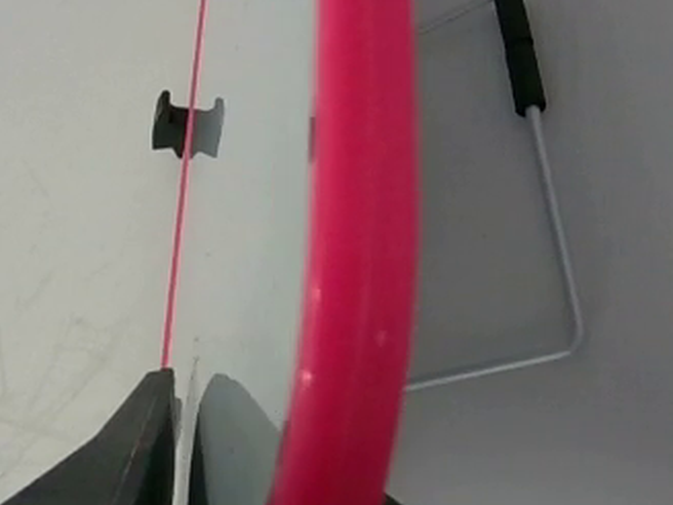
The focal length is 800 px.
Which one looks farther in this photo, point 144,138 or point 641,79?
point 144,138

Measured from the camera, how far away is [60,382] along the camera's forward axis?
386mm

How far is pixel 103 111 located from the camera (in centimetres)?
45.6

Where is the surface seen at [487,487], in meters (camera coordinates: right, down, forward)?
(0.048, 0.076, 0.263)

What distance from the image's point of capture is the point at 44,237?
0.440 meters

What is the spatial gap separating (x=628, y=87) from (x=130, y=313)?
0.232 m

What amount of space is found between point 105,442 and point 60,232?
0.354 m

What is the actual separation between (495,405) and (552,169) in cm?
8.6

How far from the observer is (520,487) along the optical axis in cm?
25.8

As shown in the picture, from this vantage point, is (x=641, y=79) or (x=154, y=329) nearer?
(x=641, y=79)

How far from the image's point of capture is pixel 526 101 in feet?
0.997

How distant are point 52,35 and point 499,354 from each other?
15.32 inches

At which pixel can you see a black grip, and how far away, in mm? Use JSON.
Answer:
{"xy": [518, 44], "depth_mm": 315}

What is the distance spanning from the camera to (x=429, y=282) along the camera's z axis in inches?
11.94

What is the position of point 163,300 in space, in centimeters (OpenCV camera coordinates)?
(-8.2, 2.3, 37.0)

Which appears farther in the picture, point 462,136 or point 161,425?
point 462,136

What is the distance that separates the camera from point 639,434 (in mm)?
248

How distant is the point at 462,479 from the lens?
26.7 centimetres
